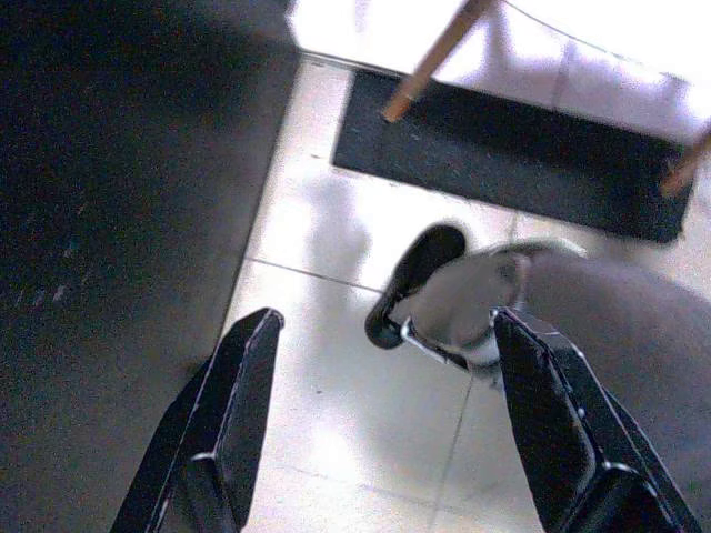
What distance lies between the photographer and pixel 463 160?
612 mm

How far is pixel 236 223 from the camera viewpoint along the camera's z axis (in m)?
0.569

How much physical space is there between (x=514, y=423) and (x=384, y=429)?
59.4 cm

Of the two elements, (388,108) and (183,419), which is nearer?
(183,419)

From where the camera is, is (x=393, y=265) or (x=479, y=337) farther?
(x=393, y=265)

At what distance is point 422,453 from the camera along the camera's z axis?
0.663m

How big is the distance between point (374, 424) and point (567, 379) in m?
0.615

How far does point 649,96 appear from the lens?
1.987 ft

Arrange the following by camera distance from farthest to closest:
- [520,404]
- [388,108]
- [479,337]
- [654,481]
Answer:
[388,108]
[479,337]
[520,404]
[654,481]

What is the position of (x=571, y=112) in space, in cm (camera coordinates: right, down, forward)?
(28.5, -20.5, 60.5)

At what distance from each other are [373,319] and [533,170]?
29.8cm

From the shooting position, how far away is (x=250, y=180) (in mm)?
572

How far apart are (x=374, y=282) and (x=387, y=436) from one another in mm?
227

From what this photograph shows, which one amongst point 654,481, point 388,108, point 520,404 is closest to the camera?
point 654,481

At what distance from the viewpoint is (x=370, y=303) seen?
2.110 feet

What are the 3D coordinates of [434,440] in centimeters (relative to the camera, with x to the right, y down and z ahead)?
(11.1, 25.6, 66.2)

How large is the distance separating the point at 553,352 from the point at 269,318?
2.31 inches

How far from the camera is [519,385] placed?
0.096m

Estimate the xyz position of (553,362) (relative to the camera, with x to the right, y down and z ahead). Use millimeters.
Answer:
(36, 18, 83)

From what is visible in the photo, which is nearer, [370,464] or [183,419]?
[183,419]

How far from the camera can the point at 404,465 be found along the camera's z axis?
0.665 m

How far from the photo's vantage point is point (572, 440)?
0.074 m

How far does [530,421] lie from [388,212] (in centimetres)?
54.1
